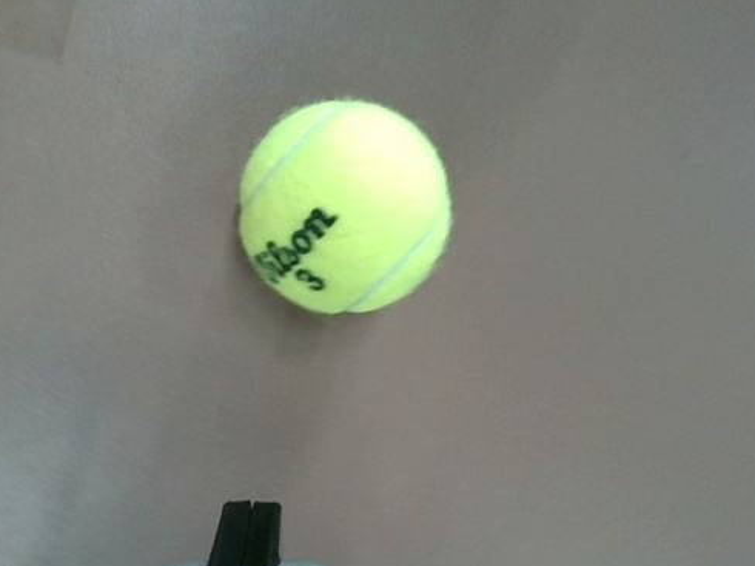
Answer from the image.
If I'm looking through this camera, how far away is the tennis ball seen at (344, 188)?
16.5 centimeters.
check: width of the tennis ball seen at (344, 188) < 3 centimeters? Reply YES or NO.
NO.
